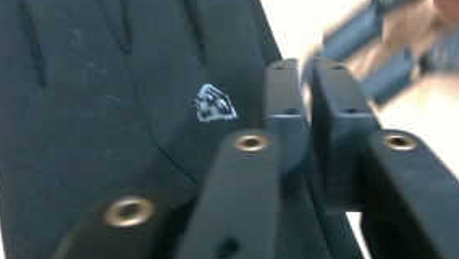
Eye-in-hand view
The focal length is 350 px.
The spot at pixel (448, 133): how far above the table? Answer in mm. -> 0
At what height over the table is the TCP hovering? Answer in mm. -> 48
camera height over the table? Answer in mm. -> 136
